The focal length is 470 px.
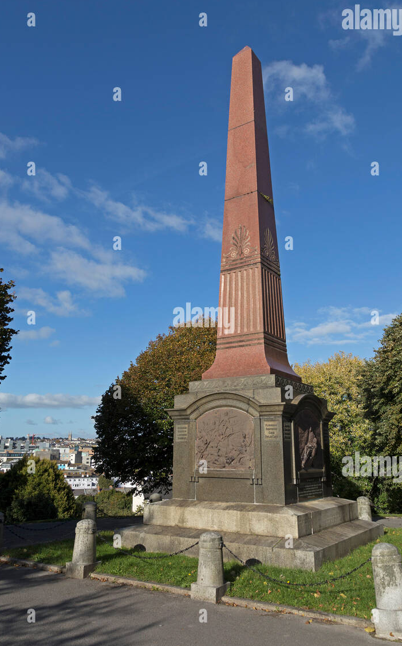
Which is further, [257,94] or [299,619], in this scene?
[257,94]

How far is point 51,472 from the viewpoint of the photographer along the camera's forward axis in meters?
20.5

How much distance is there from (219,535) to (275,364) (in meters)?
5.12

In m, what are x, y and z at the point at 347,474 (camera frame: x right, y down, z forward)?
(7.96, 8.20, 24.93)

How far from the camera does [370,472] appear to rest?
24083mm

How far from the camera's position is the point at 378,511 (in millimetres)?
23279

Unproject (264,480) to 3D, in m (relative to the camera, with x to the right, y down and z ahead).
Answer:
(1.36, 3.35, 9.83)

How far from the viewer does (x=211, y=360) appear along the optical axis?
2795 centimetres

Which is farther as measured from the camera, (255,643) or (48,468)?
(48,468)

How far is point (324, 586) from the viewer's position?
286 inches

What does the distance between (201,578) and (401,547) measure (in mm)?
5968

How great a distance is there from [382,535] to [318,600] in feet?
22.0

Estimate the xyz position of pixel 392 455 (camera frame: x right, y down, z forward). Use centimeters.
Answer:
(939, 649, 2259)

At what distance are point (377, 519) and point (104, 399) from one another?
56.2ft

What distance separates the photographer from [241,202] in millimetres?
13294

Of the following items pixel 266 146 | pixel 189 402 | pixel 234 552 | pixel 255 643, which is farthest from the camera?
pixel 266 146

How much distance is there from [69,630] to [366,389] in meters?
21.8

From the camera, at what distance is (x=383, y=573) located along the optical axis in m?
5.75

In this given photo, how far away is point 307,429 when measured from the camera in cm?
1129

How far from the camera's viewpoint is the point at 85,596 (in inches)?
296

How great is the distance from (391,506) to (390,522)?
9393 millimetres

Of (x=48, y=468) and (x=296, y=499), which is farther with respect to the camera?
(x=48, y=468)

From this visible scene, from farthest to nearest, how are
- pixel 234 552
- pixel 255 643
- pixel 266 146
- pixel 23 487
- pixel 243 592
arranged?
pixel 23 487
pixel 266 146
pixel 234 552
pixel 243 592
pixel 255 643
